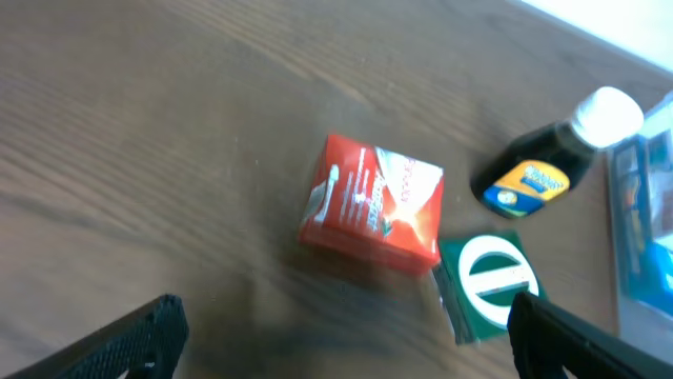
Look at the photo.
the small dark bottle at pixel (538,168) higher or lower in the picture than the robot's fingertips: higher
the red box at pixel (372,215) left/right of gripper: right
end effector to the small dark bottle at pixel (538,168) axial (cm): 14
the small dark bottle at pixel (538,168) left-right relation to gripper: right
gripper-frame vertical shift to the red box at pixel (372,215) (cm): down: 3
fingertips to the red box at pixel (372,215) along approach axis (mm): 107
